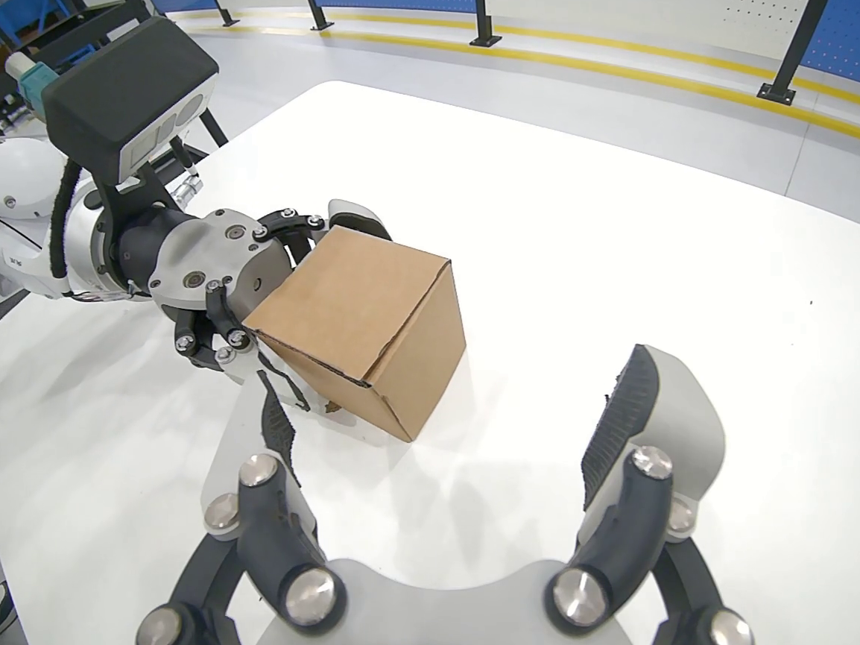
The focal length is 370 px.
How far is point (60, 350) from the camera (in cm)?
31.5
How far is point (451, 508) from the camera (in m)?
0.205
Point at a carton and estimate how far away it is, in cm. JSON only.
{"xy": [369, 323], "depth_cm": 17.4}
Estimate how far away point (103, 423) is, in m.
0.268
